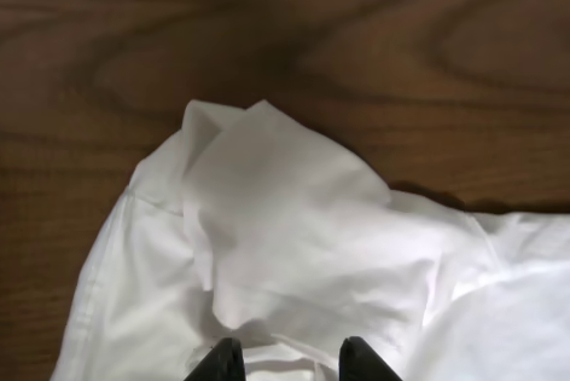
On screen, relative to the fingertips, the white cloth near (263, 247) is higher.
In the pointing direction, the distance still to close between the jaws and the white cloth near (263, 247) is 11.8 centimeters.
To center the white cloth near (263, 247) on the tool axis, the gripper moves 1.5 centimeters to the left and 3.8 centimeters down.
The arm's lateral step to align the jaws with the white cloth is 1.5 centimeters to the left.
